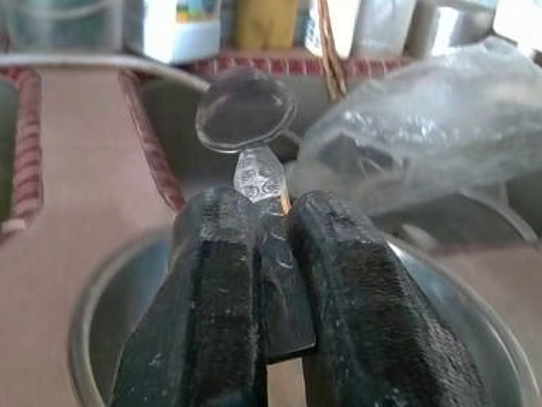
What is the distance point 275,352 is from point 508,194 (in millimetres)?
571

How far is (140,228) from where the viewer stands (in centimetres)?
27.3

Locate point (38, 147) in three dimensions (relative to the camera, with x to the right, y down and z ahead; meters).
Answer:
(-0.142, -0.034, 0.338)

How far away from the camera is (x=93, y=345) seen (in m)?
0.168

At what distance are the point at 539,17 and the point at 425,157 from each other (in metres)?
0.212

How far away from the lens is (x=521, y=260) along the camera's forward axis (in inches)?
11.62

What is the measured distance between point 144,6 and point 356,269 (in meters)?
0.476

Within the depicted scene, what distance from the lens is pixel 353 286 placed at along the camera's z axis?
0.225 feet

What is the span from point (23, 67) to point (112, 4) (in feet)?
0.301

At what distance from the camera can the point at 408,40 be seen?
25.96 inches

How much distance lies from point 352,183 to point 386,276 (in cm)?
46.3

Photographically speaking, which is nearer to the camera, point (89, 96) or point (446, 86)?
point (89, 96)

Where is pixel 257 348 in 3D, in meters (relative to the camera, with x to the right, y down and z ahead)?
(-0.002, 0.016, 0.063)

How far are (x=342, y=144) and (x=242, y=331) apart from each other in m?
0.466

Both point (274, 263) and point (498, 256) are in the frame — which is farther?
point (498, 256)

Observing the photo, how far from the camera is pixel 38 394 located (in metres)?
0.181

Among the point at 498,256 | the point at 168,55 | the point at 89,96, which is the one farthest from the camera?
the point at 168,55

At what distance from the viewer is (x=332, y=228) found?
0.081 m

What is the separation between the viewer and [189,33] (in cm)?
50.6

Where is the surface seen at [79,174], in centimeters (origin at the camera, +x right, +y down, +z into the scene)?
(-10.7, -1.6, 31.2)

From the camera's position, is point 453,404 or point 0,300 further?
point 0,300

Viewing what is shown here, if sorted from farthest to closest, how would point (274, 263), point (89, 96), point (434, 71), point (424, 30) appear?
1. point (424, 30)
2. point (434, 71)
3. point (89, 96)
4. point (274, 263)

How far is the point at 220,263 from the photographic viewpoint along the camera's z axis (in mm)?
70
